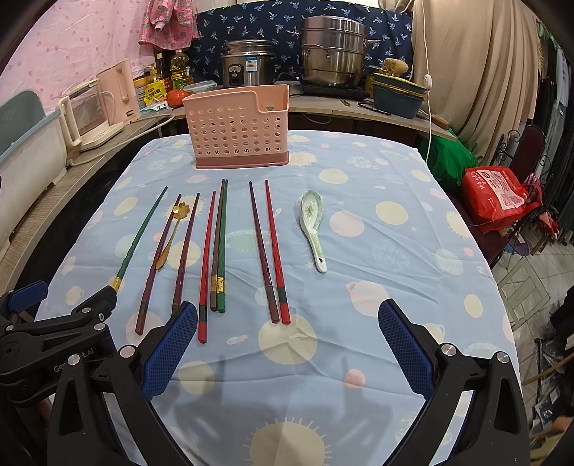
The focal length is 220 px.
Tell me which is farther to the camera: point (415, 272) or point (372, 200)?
point (372, 200)

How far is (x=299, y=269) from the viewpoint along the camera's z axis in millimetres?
244

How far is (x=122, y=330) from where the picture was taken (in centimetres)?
18.2

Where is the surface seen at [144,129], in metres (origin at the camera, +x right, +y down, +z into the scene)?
(-0.430, -0.319, 0.527)

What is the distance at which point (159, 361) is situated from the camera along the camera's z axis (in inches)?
2.54

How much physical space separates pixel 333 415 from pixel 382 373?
5.8 cm

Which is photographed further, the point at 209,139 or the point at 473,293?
the point at 209,139

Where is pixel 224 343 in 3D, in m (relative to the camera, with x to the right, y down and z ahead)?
(-0.058, 0.102, 0.184)

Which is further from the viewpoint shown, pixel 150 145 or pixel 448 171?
pixel 448 171

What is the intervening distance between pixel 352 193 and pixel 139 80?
1.044 m

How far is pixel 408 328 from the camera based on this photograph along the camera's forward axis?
0.077 m

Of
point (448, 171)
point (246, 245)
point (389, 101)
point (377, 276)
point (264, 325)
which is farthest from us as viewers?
point (448, 171)

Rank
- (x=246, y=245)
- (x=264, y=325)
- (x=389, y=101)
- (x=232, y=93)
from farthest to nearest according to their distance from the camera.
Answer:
(x=389, y=101) > (x=232, y=93) > (x=246, y=245) > (x=264, y=325)

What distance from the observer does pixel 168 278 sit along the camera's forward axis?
0.234 metres

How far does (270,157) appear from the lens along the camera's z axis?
1.315 ft

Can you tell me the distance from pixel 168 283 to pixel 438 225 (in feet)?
1.265

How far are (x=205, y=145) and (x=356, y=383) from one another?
0.430 m

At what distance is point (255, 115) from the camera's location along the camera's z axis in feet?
1.112

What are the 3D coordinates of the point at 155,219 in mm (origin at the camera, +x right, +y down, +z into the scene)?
(-205, -22, 308)

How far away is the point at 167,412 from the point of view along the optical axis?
0.129 meters

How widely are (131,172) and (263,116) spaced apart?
35.3 cm

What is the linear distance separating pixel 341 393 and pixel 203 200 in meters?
0.319

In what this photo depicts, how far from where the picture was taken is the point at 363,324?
0.642 feet
